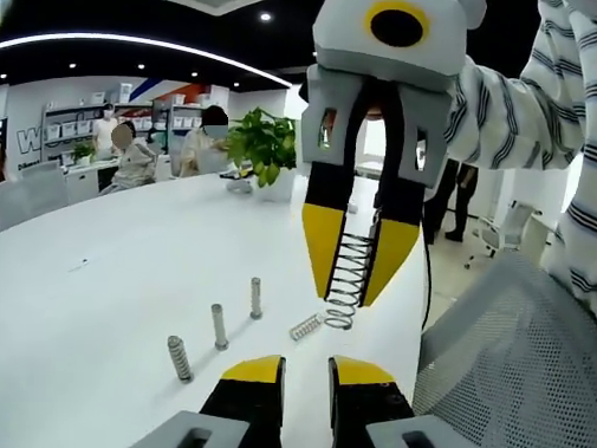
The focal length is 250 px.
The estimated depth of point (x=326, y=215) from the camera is 11.9 cm.
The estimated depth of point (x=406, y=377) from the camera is 22.1 cm.
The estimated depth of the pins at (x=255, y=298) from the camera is 29.8 cm.
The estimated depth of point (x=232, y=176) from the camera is 127.2 cm.
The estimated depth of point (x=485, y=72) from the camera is 15.5 cm.
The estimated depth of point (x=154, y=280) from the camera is 35.5 cm.
